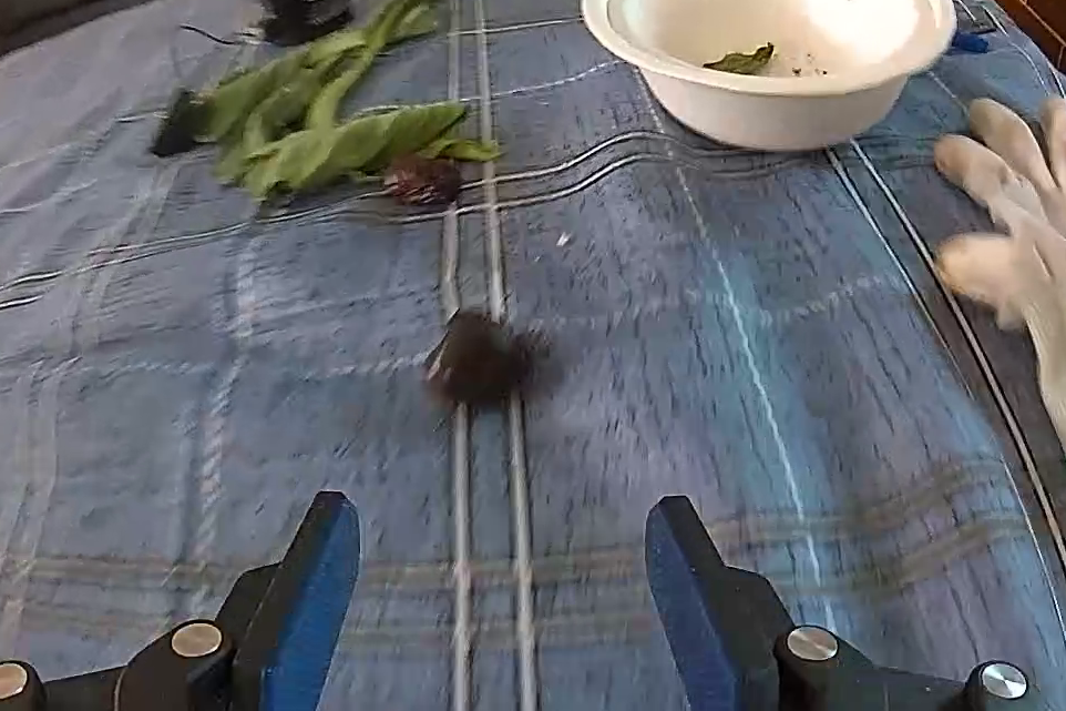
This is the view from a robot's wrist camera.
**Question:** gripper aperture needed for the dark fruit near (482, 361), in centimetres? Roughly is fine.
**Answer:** Around 3 centimetres across.

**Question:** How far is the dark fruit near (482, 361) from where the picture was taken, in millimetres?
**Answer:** Roughly 181 millimetres from the viewpoint.

